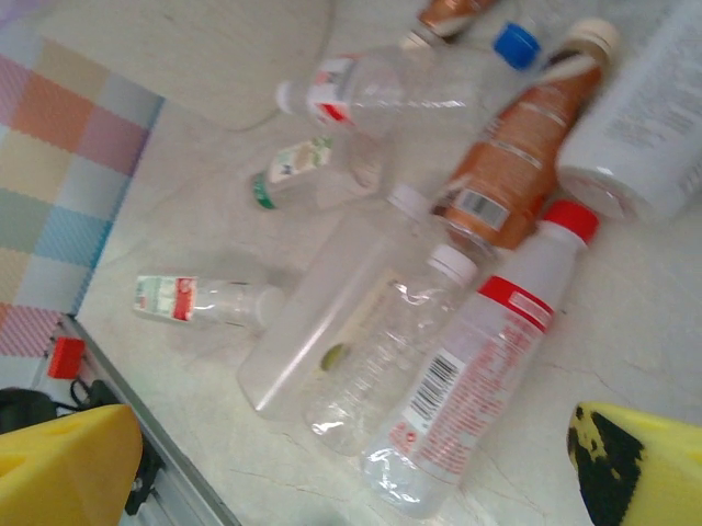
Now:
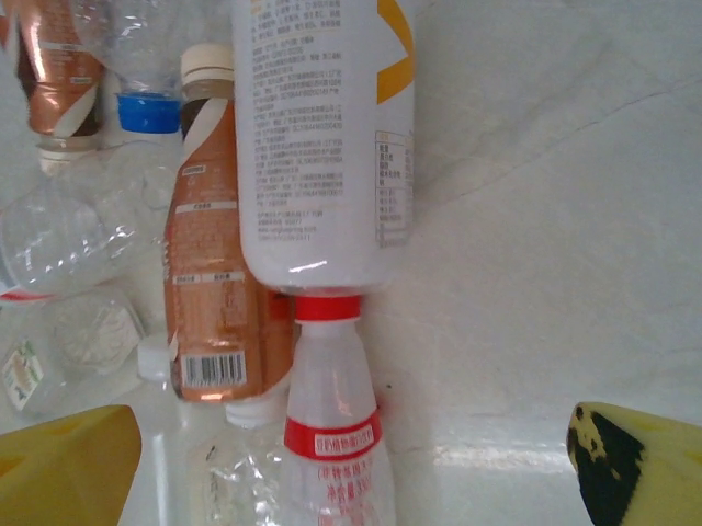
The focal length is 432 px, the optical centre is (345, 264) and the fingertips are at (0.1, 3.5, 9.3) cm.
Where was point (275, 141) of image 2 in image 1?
[664, 83]
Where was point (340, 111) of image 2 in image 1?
out of view
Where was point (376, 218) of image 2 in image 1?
[692, 166]
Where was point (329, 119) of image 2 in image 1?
out of view
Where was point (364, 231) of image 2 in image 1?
[680, 167]
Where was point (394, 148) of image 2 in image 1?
out of view
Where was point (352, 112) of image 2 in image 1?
out of view
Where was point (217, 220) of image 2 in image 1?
[547, 124]
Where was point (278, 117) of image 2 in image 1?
[677, 70]
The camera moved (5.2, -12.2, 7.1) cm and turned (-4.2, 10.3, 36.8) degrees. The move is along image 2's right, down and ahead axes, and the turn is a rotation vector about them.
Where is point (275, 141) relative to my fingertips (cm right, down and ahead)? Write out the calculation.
Same point in image 1: (664, 83)
Lens distortion: small
Without the rotation = (664, 83) rotated by (4.2, -10.3, -36.8) degrees = (405, -66)
Shift in y = -66 - 141 = -207 px
Pixels from centre = -66 - 264 = -330 px
Depth = (focal length * move down - pixels from centre * move ahead) / shift = (432 * (-12.2) - (-330) * 7.1) / (-207) = (-5270.4 - (-2343)) / (-207) = -2927.4 / (-207) = 14.1 cm
Right of the camera = (x - centre x) * depth / focal length = (275 - 345) * 14.1 / 432 = -2.3 cm
Down from the camera = (y - centre y) * depth / focal length = (141 - 264) * 14.1 / 432 = -4.0 cm
Offset = (right, down, depth) - fingertips = (-2.3, -4.0, 14.1) - (0.1, 3.5, 9.3) = (-2.4, -7.5, 4.8) cm
If I closed now, would that point be between the fingertips? no
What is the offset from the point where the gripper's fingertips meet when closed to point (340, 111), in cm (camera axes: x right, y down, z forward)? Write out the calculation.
Same point in image 1: out of view, so can't triangulate
Depth by eye ~ 13.5 cm
Right of the camera = (x - centre x) * depth / focal length = (340 - 345) * 13.5 / 432 = -0.2 cm
Down from the camera = (y - centre y) * depth / focal length = (111 - 264) * 13.5 / 432 = -4.8 cm
Offset = (right, down, depth) - fingertips = (-0.2, -4.8, 13.5) - (0.1, 3.5, 9.3) = (-0.3, -8.3, 4.2) cm
If I closed now, would that point be between the fingertips? no
